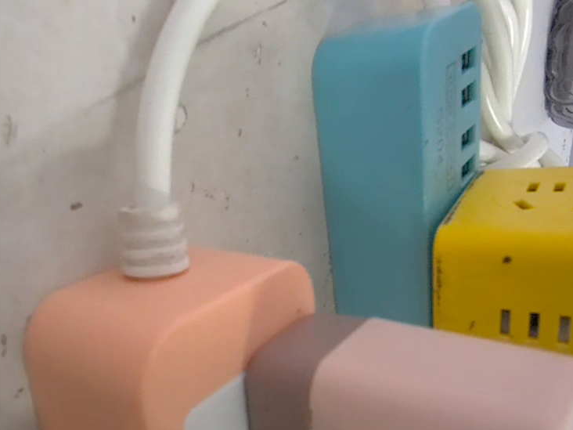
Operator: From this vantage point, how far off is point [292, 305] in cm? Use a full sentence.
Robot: The distance from the camera to point [292, 305] comes out to 10.9 centimetres.
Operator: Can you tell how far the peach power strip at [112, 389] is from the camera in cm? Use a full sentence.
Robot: The peach power strip at [112, 389] appears at a camera distance of 7.3 centimetres.
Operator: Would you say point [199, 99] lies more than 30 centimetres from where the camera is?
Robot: no
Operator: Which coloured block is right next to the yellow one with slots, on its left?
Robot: The teal block
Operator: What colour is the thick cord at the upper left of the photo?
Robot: White
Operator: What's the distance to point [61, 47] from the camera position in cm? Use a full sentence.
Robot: The distance from the camera to point [61, 47] comes out to 8.9 centimetres.
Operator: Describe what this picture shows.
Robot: A close-up of peach, teal and yellow power strips with white cords on a pale, scuffed surface, with a pink block against the peach one.
